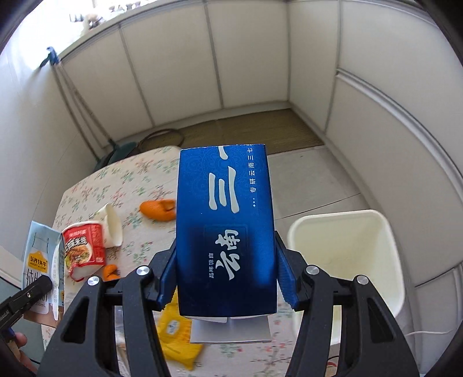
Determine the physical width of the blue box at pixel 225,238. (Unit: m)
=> 0.054 m
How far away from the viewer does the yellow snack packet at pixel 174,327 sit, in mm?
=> 193 mm
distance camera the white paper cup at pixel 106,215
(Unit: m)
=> 0.287 m
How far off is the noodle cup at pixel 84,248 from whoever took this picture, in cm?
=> 23.5 cm
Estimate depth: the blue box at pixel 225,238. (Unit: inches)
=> 3.6 in
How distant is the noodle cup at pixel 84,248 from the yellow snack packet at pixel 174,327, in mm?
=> 211 mm
